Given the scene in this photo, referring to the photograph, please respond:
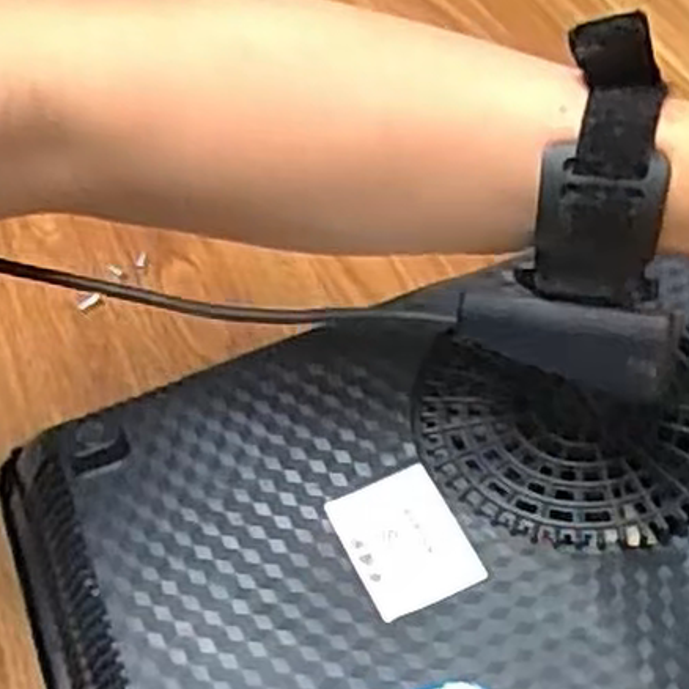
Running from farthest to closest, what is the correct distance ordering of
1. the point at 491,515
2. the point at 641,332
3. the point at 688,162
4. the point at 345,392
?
1. the point at 345,392
2. the point at 491,515
3. the point at 641,332
4. the point at 688,162

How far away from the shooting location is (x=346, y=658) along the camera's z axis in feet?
1.20

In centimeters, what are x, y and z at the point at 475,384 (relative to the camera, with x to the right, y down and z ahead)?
(5.3, 1.6, 43.7)

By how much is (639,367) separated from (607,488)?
75mm

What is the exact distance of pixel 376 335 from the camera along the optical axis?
461 millimetres

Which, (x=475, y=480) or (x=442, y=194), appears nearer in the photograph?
(x=442, y=194)

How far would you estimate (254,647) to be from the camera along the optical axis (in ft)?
1.22

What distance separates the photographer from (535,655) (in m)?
0.36

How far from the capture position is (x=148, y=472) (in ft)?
1.41

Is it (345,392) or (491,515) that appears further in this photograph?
(345,392)

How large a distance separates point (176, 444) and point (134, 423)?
0.87 inches

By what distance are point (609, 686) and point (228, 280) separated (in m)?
0.30

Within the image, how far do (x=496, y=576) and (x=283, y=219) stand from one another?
0.473 feet

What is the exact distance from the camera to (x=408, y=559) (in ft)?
1.29

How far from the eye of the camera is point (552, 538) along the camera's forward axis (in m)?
0.39

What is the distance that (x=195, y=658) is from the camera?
0.37 metres

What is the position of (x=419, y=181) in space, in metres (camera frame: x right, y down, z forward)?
(0.023, -0.048, 0.332)

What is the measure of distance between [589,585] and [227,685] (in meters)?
0.13

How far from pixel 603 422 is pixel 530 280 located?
0.307ft

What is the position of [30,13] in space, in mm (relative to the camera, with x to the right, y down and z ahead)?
(-91, -95, 334)

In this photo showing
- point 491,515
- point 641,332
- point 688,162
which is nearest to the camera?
point 688,162

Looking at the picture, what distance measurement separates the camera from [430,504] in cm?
40.5

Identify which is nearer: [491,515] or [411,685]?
[411,685]
